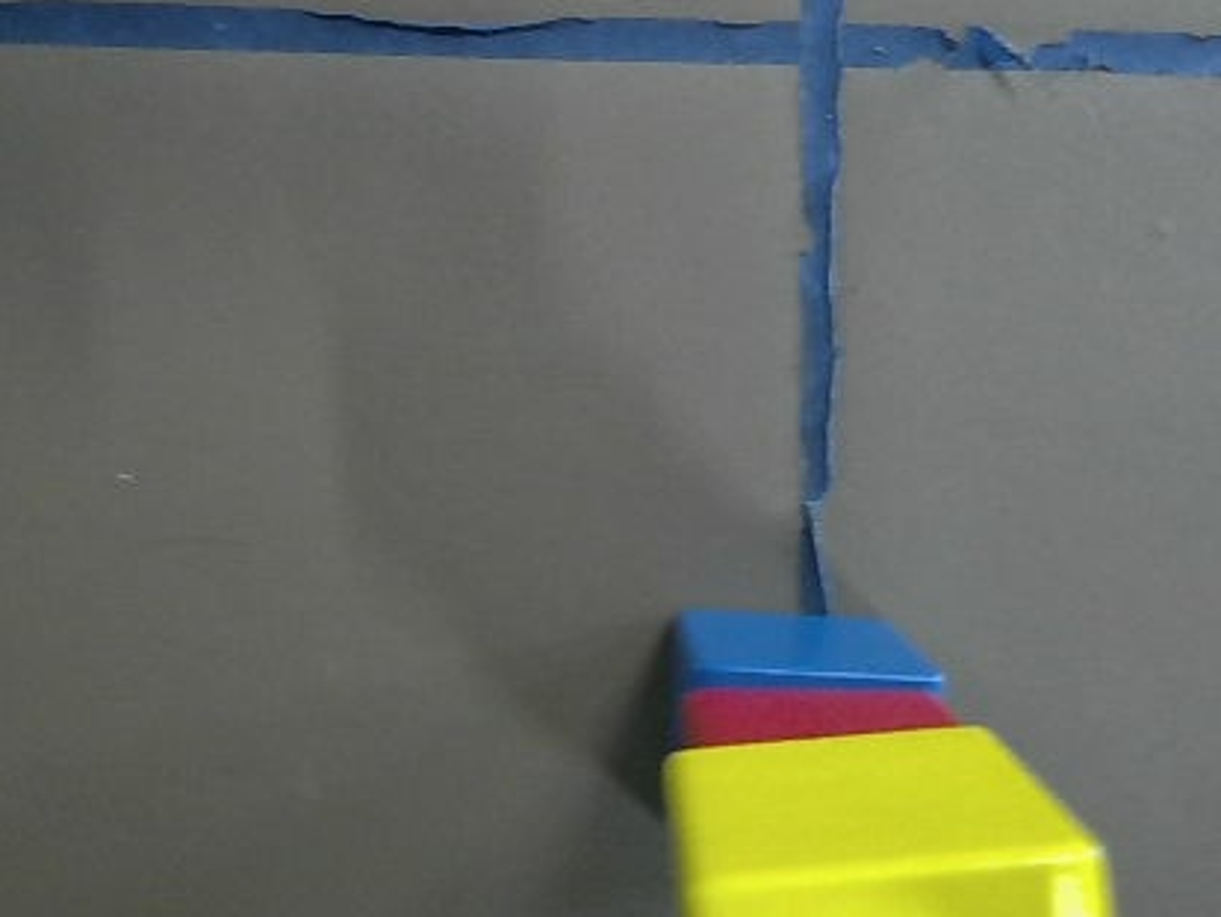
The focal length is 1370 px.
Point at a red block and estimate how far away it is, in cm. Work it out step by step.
Pixel: (721, 715)
Endpoints: (682, 716), (954, 716)
Size in the image = 954 - 682 = 272 px
Actual size ≈ 5.1 cm
Distance from the camera = focal length × actual size / size in the image = 1370 × 5.1 / 272 = 25.7 cm
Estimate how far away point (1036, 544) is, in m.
0.32
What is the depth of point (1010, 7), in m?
0.32
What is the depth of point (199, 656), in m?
0.31
